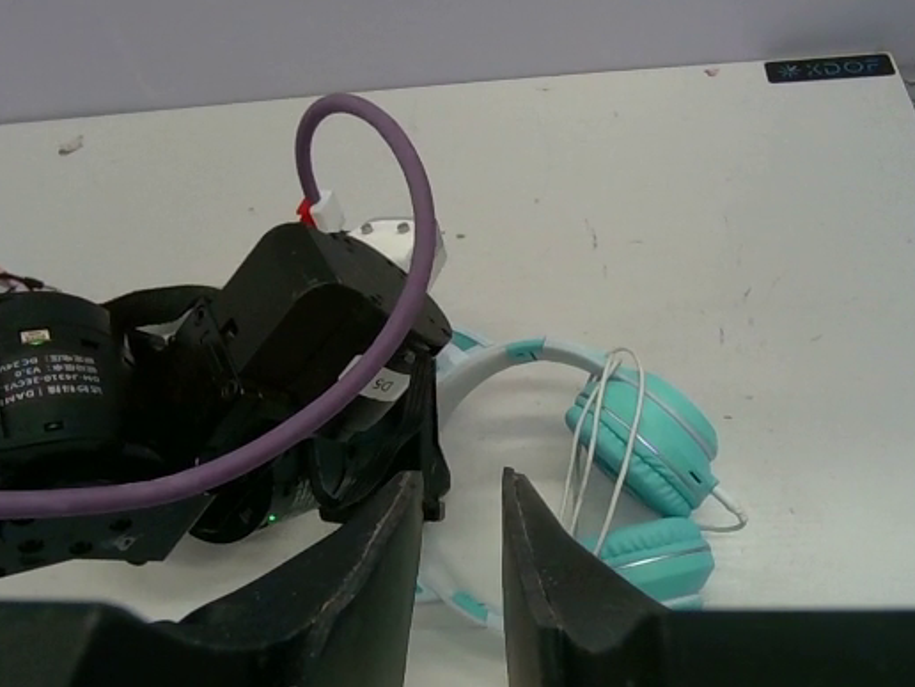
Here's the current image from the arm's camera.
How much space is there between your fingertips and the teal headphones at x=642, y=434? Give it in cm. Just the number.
24.4
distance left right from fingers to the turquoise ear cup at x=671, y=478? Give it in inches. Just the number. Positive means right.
4.1
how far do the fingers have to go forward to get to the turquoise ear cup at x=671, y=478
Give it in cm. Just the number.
12.7
